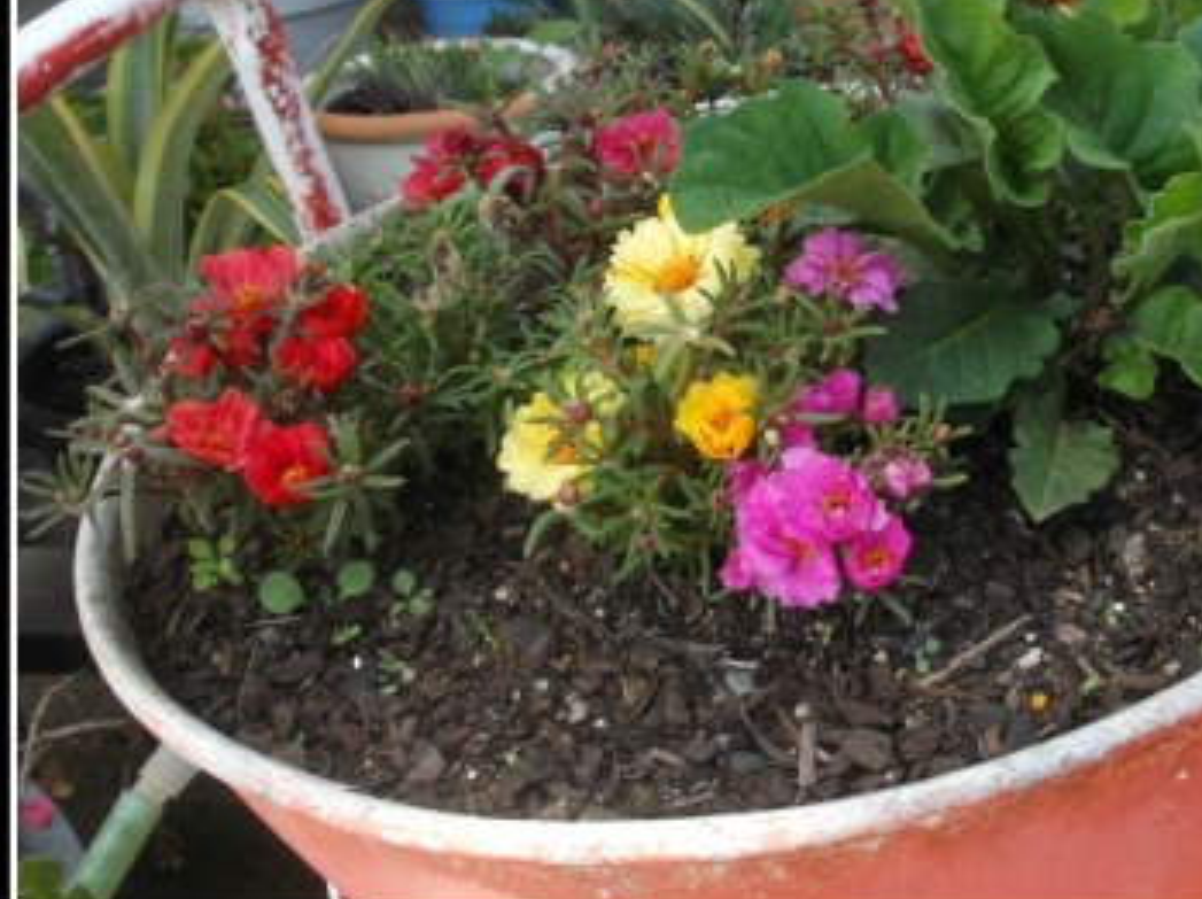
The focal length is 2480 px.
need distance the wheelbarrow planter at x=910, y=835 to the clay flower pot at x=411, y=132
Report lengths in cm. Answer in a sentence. They're about 94 centimetres apart.
